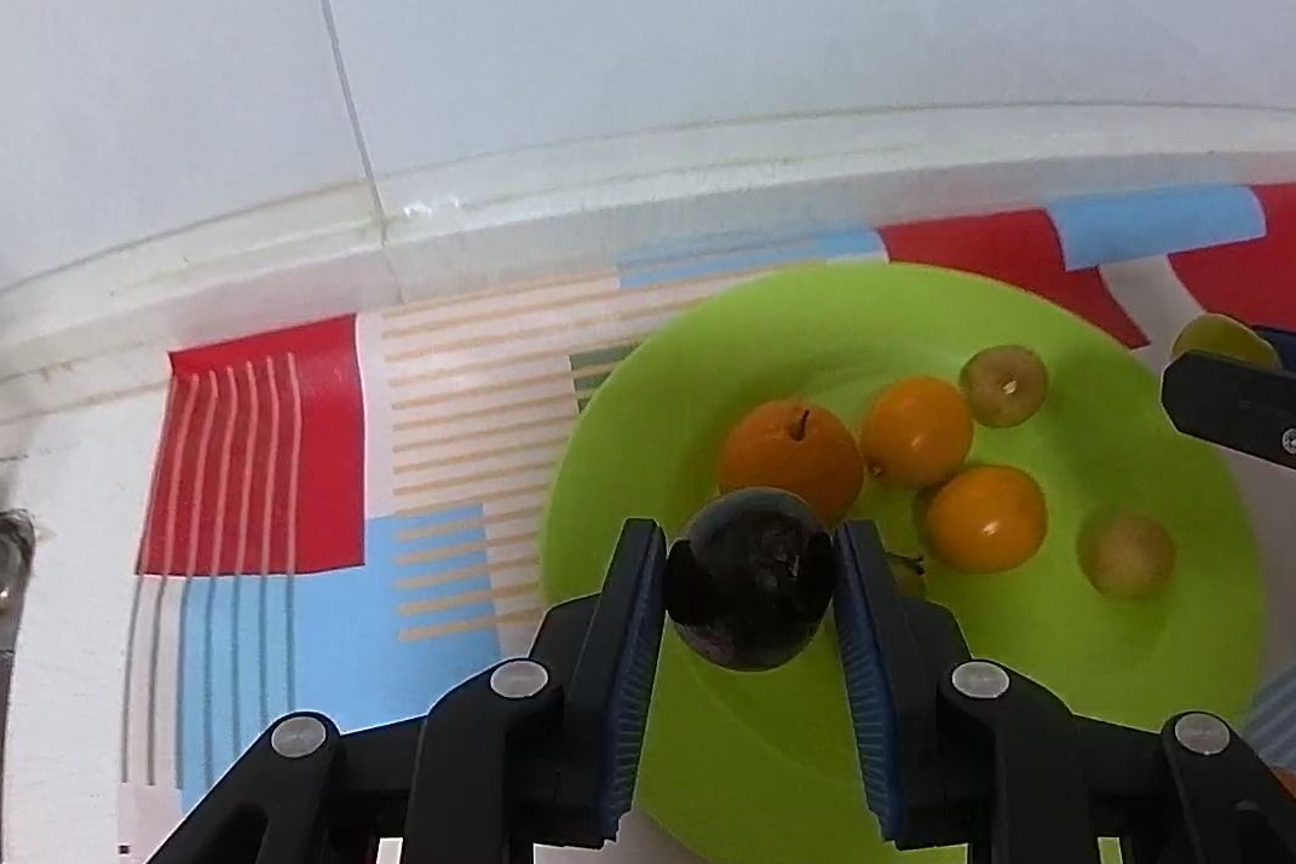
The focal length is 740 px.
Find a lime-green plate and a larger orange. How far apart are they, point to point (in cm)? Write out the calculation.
Lime-green plate: pixel (1181, 657), depth ~ 17.5 cm
Larger orange: pixel (790, 454), depth ~ 19.3 cm
Difference in the image plane ~ 12.9 cm
Depth difference = 19.3 - 17.5 = 1.8 cm
Total distance = sqrt(difference in the image plane**2 + depth difference**2) = sqrt(12.9**2 + 1.8**2) = 13.0 cm
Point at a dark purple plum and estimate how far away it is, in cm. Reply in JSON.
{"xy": [752, 579], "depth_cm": 10.6}
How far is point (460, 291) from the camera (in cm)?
25.8
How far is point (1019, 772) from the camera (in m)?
0.06
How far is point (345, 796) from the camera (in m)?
0.06
